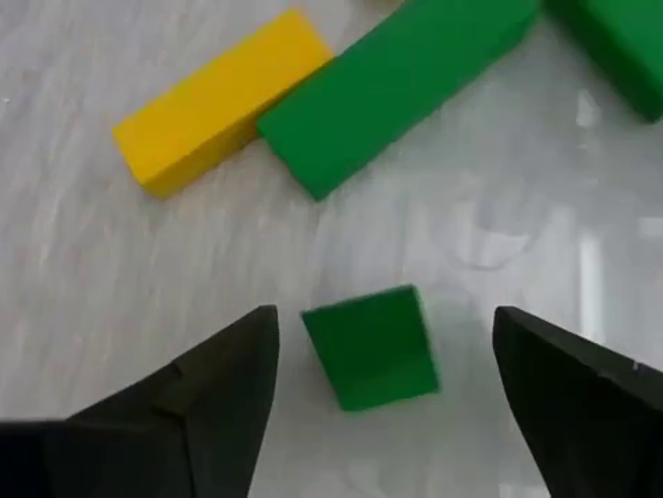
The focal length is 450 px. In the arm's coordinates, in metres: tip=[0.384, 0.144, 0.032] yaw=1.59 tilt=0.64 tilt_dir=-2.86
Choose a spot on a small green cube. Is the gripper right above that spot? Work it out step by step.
Small green cube: at (372, 345)
Spot straight below the gripper: (387, 327)
Gap right in the picture ~ -0.004 m
Gap up in the picture ~ -0.004 m
Picture right, in the arm's axes = (cos(yaw), sin(yaw)) = (cos(1.59), sin(1.59)) = (-0.019, 1.000)
Picture up, in the arm's axes = (-sin(yaw), cos(yaw)) = (-1.000, -0.019)
Move = gap right * picture right + gap up * picture up = -0.004 * (-0.019, 1.000) + (-0.004) * (-1.000, -0.019) = (0.004, -0.004) m
New position = tip + move = (0.384, 0.144) + (0.004, -0.004) = (0.388, 0.140) m
Distance to move = sqrt(0.004**2 + (-0.004)**2) = 0.006 m
Lined up (within 0.02 m)? 0.006 < 0.02, so yes
